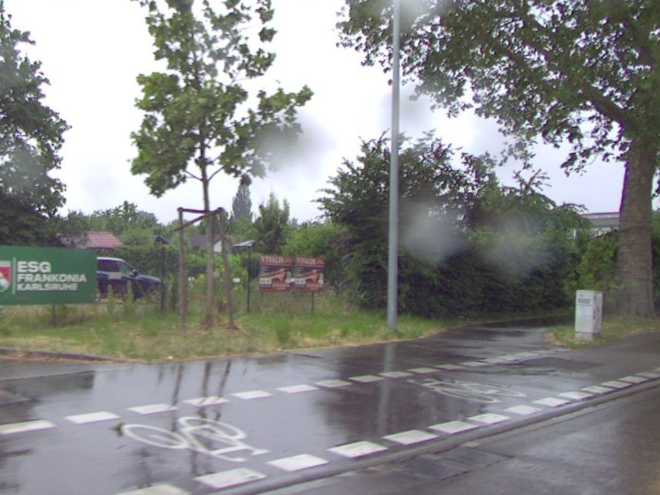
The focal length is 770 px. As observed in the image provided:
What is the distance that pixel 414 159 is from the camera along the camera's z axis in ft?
69.1

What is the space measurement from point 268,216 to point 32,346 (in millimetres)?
33077

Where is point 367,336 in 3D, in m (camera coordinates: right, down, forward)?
(0.61, 1.52, 13.98)

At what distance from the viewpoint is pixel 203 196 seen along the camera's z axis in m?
13.2

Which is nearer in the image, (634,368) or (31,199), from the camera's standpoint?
(634,368)

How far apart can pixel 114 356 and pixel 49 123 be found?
3398 centimetres

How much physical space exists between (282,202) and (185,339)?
3140cm

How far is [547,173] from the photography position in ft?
190

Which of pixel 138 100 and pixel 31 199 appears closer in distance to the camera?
pixel 138 100

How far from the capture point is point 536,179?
5858 cm

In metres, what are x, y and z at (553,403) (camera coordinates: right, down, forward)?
(2.36, 1.64, 9.04)

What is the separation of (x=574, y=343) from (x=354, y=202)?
6946mm

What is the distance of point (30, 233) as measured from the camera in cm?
3516

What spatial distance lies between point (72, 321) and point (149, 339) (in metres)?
2.54

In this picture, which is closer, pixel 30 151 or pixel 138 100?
pixel 138 100

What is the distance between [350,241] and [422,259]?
236cm

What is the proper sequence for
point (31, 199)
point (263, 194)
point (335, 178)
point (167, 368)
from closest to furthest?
point (167, 368)
point (335, 178)
point (31, 199)
point (263, 194)

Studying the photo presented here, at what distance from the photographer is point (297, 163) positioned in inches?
513

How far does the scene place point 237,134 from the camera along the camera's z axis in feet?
43.0

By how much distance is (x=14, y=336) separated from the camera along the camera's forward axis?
10.8m

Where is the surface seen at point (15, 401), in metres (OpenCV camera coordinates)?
(-5.26, 2.52, 12.19)

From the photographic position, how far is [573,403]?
363 inches

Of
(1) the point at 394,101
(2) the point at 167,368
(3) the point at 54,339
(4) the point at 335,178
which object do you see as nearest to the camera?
(2) the point at 167,368
